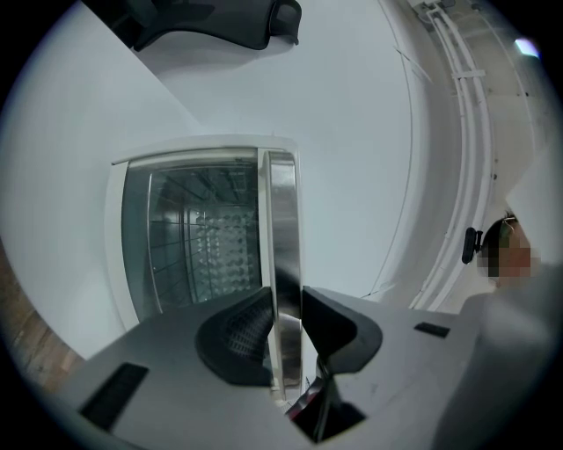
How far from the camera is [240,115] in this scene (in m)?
0.454

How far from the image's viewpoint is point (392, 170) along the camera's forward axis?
2.462 feet

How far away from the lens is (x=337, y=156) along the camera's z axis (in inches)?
24.45

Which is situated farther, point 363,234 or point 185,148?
point 363,234

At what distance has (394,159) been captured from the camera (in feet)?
2.383

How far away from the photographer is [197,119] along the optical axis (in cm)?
41.1

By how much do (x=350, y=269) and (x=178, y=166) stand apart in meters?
1.134

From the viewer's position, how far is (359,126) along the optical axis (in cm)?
58.7

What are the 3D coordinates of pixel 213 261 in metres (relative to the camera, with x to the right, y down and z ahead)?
(-0.172, 0.096, 0.299)

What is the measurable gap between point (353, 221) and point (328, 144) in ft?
1.603

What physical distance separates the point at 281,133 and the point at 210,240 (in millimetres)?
521

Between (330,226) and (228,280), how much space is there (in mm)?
620

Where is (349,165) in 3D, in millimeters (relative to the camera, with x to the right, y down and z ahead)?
(365, -316, 654)

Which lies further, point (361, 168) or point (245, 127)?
point (361, 168)

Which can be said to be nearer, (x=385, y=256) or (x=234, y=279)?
(x=234, y=279)

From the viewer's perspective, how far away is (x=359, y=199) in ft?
2.454

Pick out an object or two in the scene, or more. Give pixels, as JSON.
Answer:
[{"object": "shiny metal handle bar", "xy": [281, 211]}]

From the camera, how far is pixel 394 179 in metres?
0.782
